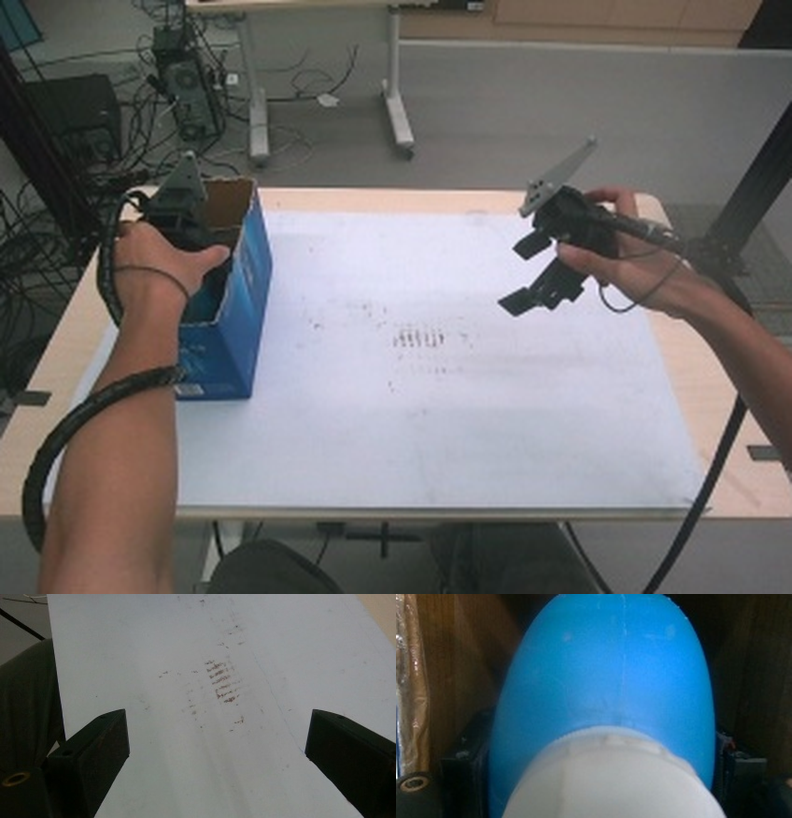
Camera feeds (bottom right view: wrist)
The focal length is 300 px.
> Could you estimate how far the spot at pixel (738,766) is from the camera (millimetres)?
76 mm
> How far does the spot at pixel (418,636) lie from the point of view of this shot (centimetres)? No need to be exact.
6 cm
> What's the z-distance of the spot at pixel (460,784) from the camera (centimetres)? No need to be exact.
7 cm
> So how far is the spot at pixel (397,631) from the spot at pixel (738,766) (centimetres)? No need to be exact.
8 cm
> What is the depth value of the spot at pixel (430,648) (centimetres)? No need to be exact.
6 cm
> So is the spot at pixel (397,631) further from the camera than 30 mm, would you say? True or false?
true
